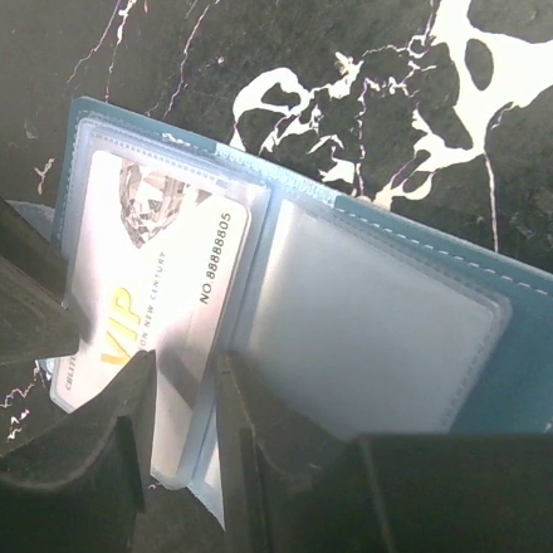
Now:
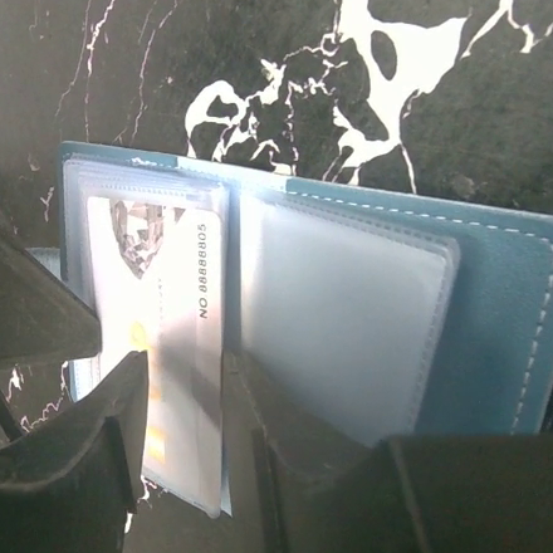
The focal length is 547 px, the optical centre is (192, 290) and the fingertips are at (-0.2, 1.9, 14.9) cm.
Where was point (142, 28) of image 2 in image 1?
[193, 1]
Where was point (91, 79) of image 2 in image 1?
[119, 48]
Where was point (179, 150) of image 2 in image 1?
[221, 134]
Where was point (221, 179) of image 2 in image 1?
[265, 177]
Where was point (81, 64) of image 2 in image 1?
[108, 30]
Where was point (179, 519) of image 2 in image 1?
[166, 514]
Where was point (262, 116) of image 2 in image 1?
[327, 109]
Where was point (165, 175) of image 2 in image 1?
[198, 158]
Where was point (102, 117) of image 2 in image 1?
[128, 90]
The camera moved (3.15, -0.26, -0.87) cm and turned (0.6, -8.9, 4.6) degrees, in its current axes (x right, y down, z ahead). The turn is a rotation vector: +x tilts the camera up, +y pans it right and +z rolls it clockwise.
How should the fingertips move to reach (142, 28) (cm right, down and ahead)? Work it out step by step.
Match in image 1: (193, 1)
Lens distortion: small
Corrected for the turn = (193, 1) rotated by (-0.6, 8.9, -4.6) degrees = (255, 3)
Disparity in x = 255 − 142 = 113 px
Pixels from centre = 255 − 192 = 63 px
Depth = (focal length × move right − pixels from centre × move ahead) / disparity = (547 × 3.15 − 63 × (-0.87)) / 113 = (1723.05 − (-54.81)) / 113 = 1777.86 / 113 = 15.7 cm
Right of the camera = (x − centre x) × depth / focal length = (142 − 192) × 15.7 / 547 = -1.4 cm
Down from the camera = (y − centre y) × depth / focal length = (28 − 290) × 15.7 / 547 = -7.5 cm
Offset = (right, down, depth) − fingertips = (-1.4, -7.5, 15.7) − (-0.2, 1.9, 14.9) = (-1.2, -9.4, 0.8) cm
Between the fingers? no
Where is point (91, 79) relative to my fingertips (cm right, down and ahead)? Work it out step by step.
Match in image 1: (119, 48)
Lens distortion: small
Corrected for the turn = (119, 48) rotated by (-0.6, 8.9, -4.6) degrees = (186, 61)
Disparity in x = 186 − 91 = 95 px
Pixels from centre = 186 − 192 = -6 px
Depth = (focal length × move right − pixels from centre × move ahead) / disparity = (547 × 3.15 − (-6) × (-0.87)) / 95 = (1723.05 − 5.22) / 95 = 1717.83 / 95 = 18.1 cm
Right of the camera = (x − centre x) × depth / focal length = (91 − 192) × 18.1 / 547 = -3.3 cm
Down from the camera = (y − centre y) × depth / focal length = (79 − 290) × 18.1 / 547 = -7.0 cm
Offset = (right, down, depth) − fingertips = (-3.3, -7.0, 18.1) − (-0.2, 1.9, 14.9) = (-3.1, -8.9, 3.2) cm
Between the fingers? no
